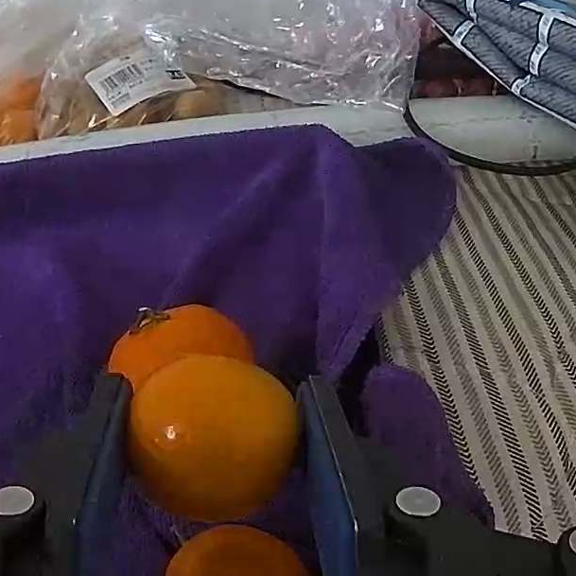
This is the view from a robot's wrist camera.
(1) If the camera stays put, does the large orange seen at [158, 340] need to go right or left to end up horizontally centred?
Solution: right
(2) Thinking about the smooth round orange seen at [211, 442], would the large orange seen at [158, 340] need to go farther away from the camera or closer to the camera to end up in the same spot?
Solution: closer
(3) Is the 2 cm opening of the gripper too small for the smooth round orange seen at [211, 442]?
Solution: Yes.
